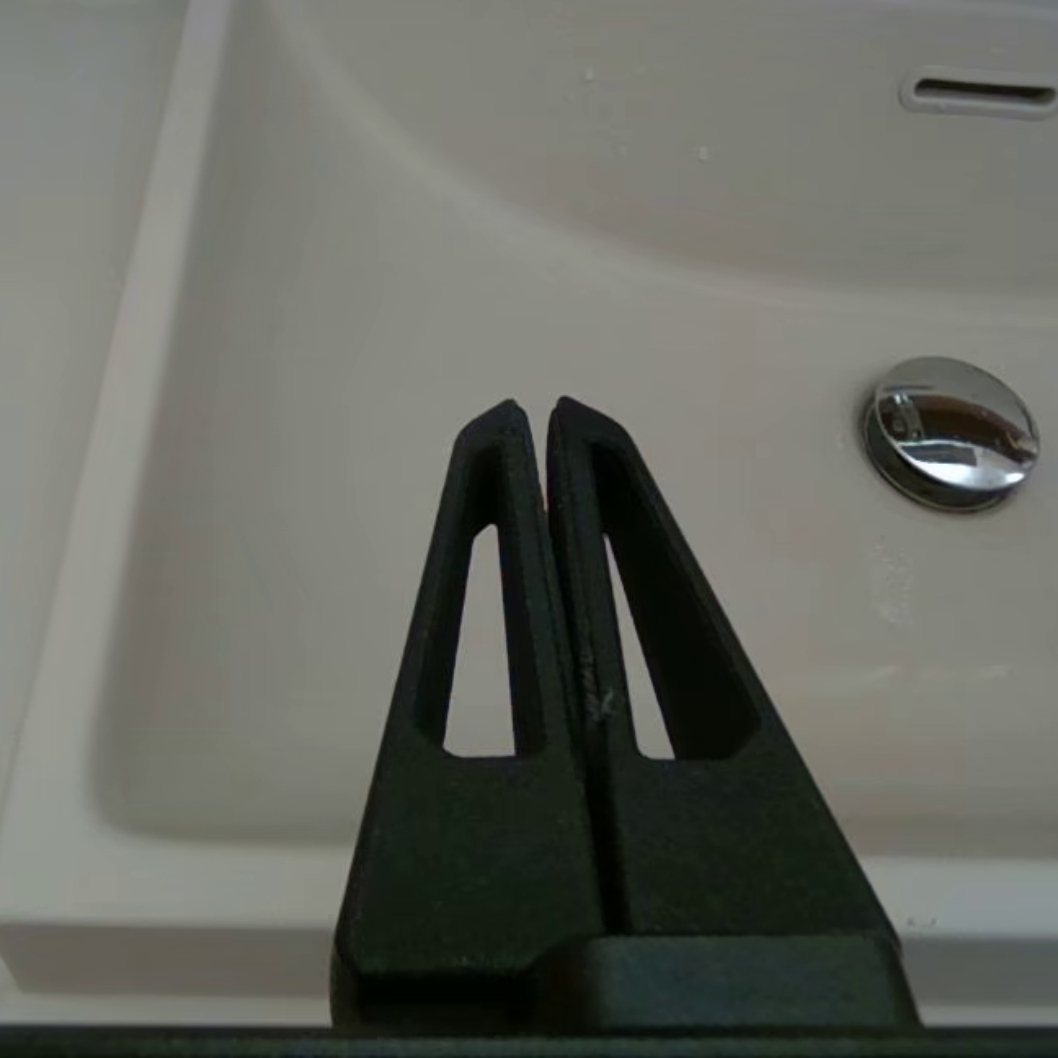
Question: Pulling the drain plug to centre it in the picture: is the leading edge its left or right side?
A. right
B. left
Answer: B

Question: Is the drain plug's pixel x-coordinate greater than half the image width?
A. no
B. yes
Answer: B

